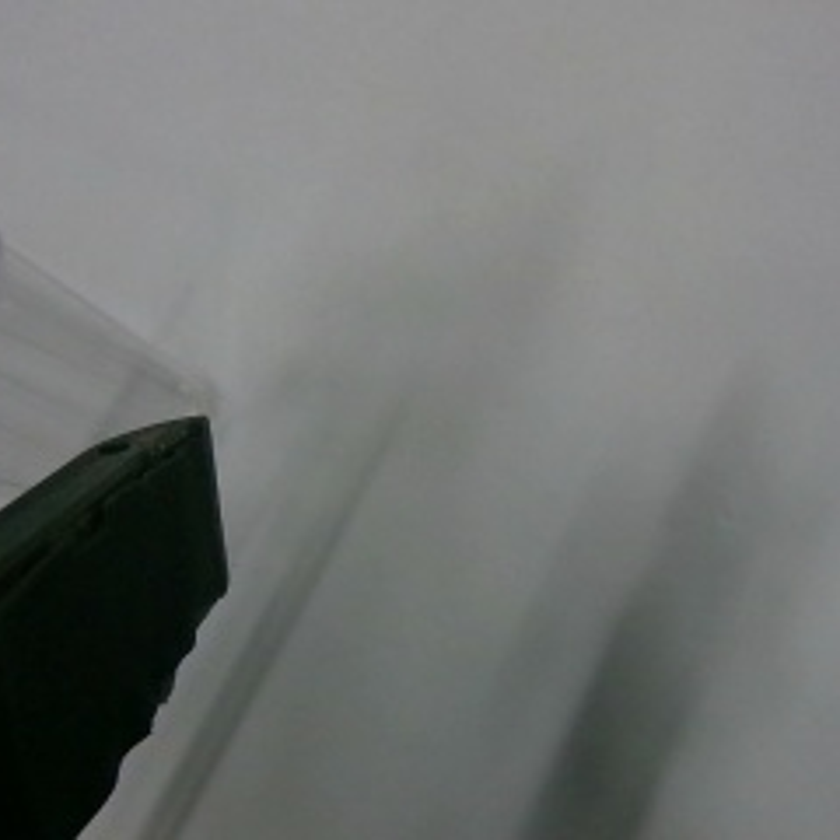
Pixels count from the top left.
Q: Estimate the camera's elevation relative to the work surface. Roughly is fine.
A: about 17 centimetres
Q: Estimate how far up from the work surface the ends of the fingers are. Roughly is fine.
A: about 6 centimetres
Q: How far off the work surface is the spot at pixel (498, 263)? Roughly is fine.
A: about 0 centimetres
